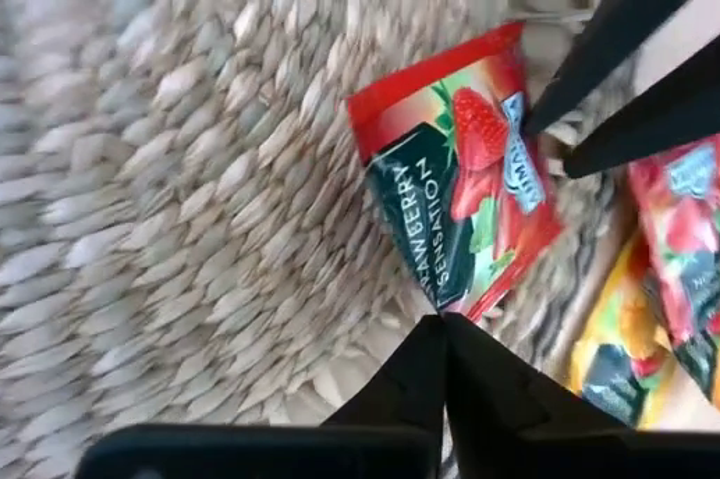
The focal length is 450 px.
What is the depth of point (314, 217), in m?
0.100
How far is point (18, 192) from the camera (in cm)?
7.1
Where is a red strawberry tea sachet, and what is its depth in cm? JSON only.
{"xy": [458, 195], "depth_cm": 11.2}
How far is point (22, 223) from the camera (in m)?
0.072
